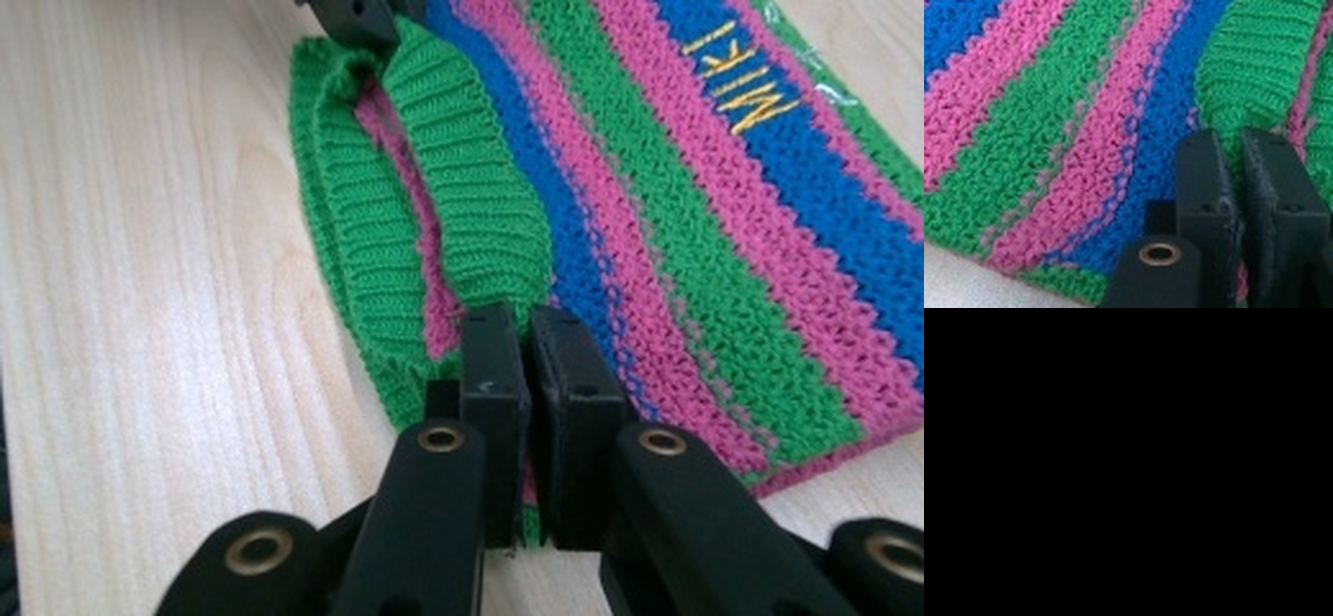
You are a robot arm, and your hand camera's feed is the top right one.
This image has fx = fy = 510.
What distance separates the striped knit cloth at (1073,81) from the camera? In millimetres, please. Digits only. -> 106
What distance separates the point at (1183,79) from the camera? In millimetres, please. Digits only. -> 107
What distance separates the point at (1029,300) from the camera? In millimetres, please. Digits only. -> 114
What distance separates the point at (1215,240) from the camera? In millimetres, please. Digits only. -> 76
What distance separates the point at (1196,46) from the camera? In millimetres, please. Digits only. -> 111
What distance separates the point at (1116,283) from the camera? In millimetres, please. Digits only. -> 67
